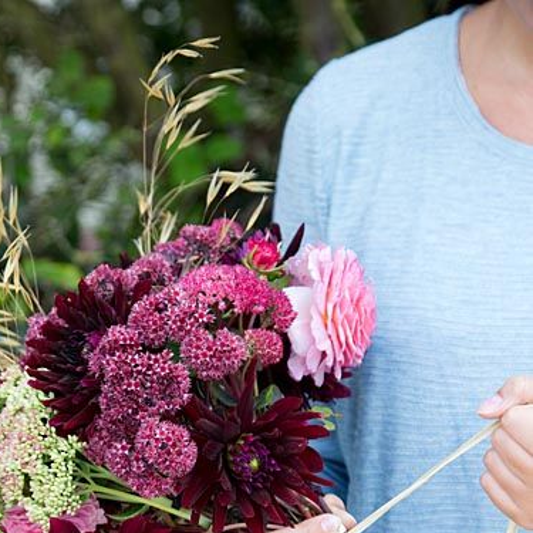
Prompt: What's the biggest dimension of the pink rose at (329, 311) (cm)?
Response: 9

